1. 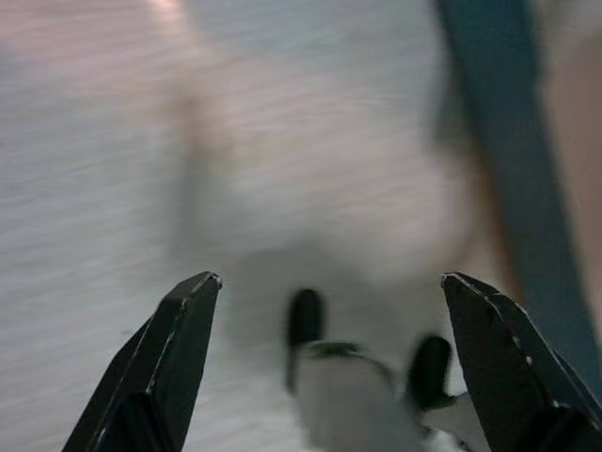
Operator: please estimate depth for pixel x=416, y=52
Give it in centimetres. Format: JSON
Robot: {"answer_cm": 76.0}
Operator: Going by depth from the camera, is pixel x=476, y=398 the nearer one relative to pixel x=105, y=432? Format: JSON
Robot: {"answer": false}
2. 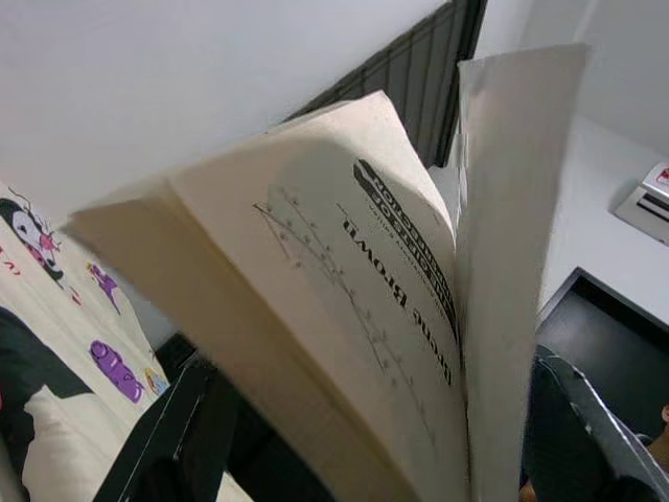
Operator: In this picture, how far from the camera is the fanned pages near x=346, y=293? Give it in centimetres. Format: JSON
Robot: {"answer_cm": 7.7}
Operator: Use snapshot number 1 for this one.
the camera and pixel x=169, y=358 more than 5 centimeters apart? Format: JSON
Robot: {"answer": true}
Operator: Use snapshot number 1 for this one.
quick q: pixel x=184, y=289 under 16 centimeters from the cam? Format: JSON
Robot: {"answer": true}
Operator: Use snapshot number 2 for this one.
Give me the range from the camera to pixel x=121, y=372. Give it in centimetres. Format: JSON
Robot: {"answer_cm": 62.1}
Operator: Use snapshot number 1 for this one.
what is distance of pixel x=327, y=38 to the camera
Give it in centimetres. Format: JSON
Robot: {"answer_cm": 73.3}
